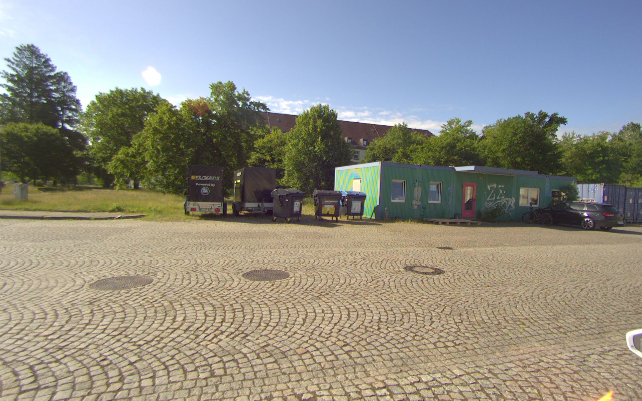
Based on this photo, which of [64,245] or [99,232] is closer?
[64,245]

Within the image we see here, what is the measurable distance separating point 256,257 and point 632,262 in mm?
9288

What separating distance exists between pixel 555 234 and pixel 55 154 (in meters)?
73.1

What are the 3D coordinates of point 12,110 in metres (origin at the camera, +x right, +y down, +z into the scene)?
(-66.47, -19.05, 70.44)

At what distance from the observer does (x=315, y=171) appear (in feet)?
137

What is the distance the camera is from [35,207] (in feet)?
51.0

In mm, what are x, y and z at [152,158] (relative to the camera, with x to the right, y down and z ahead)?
(-15688, -3880, 30178)

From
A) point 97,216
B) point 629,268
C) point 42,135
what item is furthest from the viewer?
point 42,135

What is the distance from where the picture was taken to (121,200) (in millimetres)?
17502

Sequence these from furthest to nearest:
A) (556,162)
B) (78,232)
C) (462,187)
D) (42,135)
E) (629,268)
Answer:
1. (42,135)
2. (556,162)
3. (462,187)
4. (78,232)
5. (629,268)

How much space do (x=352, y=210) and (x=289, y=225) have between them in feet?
15.8

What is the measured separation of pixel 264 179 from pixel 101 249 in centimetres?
917

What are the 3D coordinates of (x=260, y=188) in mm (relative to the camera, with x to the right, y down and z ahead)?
(-3091, -680, 16215)

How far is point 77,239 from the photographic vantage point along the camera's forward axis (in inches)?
342

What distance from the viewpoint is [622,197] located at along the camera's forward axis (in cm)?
2451

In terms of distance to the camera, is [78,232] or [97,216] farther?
[97,216]

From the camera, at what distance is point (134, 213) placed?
15.2 metres

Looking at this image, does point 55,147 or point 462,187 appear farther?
point 55,147

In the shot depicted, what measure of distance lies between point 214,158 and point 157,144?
585cm

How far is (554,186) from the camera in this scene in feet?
74.0

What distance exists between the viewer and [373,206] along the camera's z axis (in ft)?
58.3

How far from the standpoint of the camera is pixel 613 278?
655 cm

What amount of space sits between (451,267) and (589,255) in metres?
5.12
